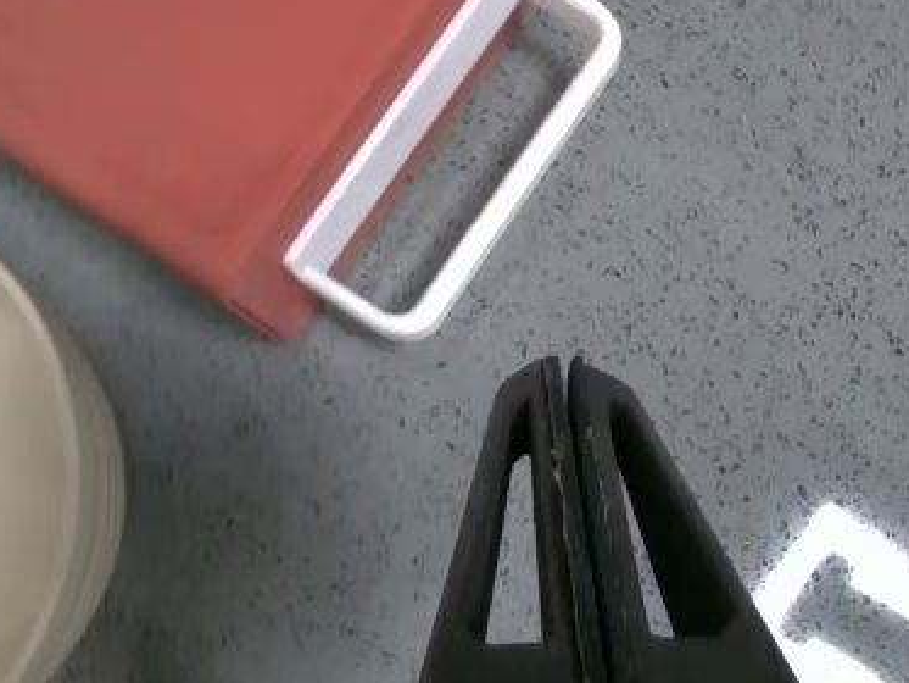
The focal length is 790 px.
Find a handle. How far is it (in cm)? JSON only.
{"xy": [308, 247], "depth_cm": 27.6}
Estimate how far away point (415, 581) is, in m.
0.313
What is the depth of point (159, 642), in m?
0.314
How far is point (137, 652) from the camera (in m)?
0.314
